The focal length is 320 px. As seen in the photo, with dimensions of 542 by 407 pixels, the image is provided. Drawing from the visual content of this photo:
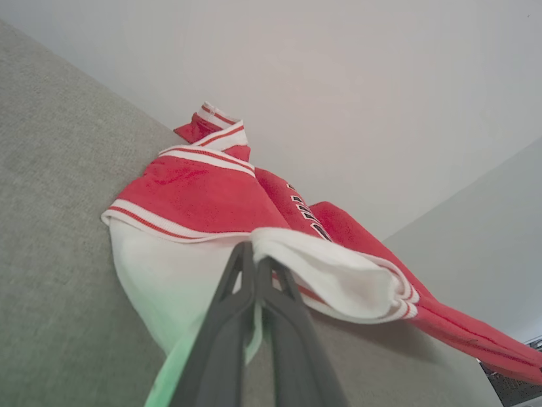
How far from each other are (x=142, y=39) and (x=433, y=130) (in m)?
0.475

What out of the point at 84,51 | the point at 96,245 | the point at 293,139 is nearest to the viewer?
the point at 96,245

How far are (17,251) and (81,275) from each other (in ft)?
0.093

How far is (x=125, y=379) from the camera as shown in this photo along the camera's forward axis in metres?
0.132

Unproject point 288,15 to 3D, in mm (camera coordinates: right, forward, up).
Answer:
(23, 420, 252)

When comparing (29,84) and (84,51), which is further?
(84,51)

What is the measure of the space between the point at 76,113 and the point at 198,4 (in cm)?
27.8

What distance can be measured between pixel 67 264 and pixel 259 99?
0.401 m

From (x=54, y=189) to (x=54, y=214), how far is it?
0.67 inches

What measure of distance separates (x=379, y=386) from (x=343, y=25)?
42.6cm

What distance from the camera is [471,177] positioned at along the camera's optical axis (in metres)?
0.601

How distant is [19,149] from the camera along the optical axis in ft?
0.540

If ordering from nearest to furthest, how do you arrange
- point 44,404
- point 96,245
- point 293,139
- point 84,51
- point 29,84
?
point 44,404 < point 96,245 < point 29,84 < point 84,51 < point 293,139

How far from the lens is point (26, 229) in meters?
0.141

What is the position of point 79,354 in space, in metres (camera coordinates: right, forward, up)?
(-0.077, 0.126, -0.061)

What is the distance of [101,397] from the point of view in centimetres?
12.2

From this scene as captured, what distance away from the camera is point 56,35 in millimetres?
414

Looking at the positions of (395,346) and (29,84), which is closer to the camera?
(29,84)

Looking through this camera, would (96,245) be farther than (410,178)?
No

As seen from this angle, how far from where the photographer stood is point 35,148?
0.171m

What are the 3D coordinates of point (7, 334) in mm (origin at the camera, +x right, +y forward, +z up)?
(-98, 114, -49)

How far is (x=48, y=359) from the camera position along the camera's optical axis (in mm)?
118

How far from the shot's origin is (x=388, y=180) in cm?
59.9
